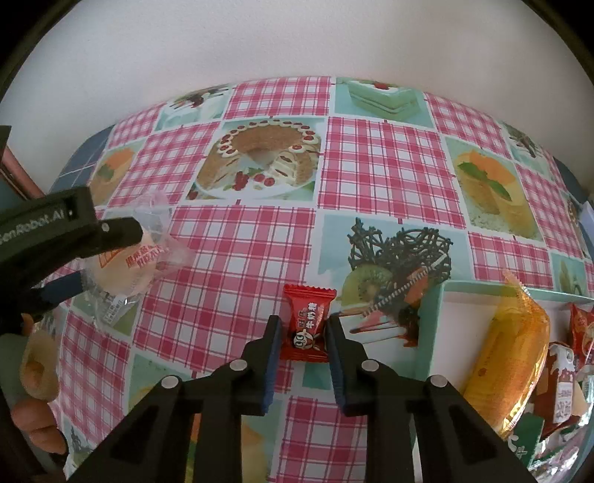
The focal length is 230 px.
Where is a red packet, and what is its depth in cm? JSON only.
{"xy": [304, 343], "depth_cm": 11.2}
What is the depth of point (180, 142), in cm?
21.3
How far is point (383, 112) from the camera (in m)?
0.198
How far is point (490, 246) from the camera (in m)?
0.137
